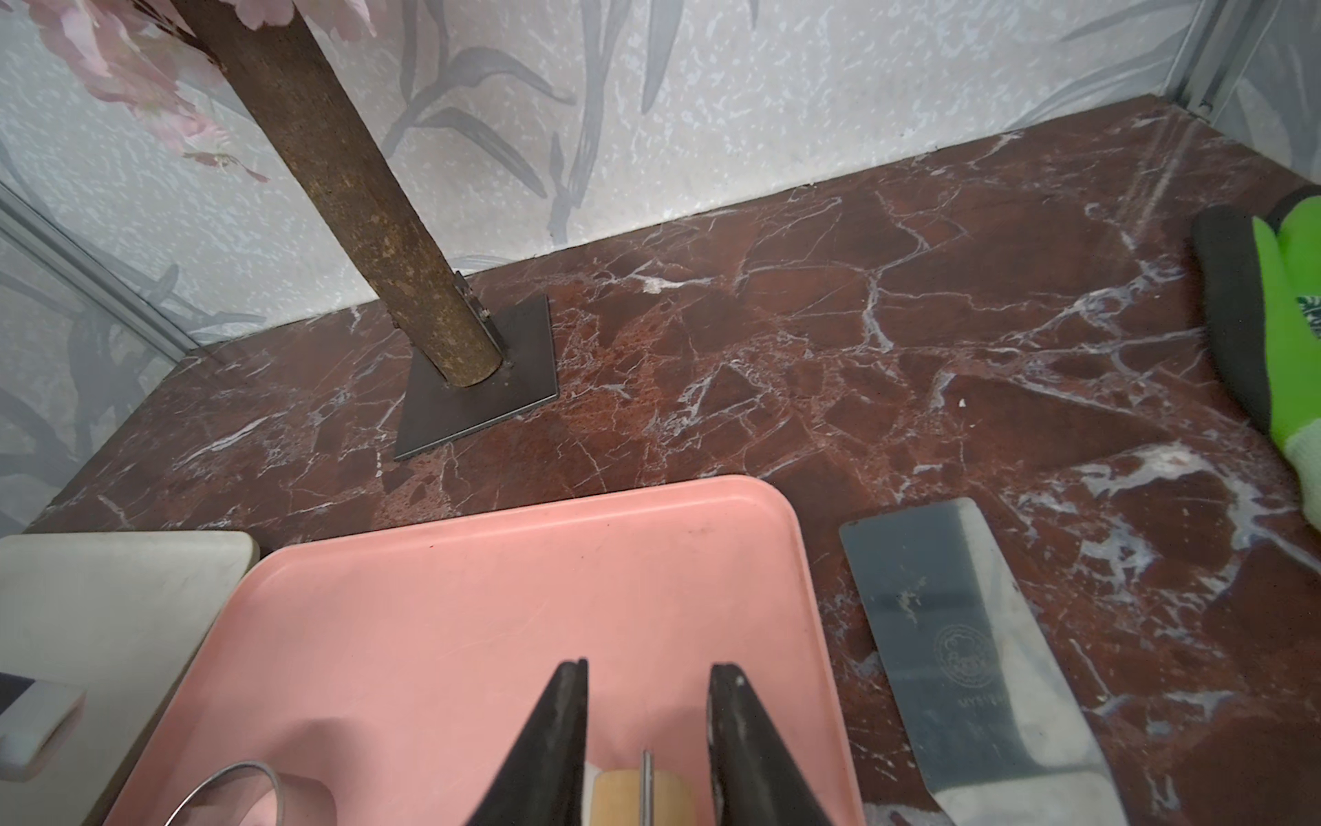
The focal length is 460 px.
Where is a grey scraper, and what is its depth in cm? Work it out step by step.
Pixel: (1011, 764)
Edges: (898, 705), (1050, 652)
Span in the image = sqrt((1050 - 898)^2 + (705 - 652)^2) = 161 px
True span: about 6.4 cm
Distance from the camera = focal length * true span / span in the image = 460 * 6.4 / 161 = 18.3 cm
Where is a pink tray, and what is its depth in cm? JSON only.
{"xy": [382, 649], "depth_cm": 27.4}
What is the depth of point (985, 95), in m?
0.434
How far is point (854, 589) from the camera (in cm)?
22.7
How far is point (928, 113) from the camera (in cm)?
44.5
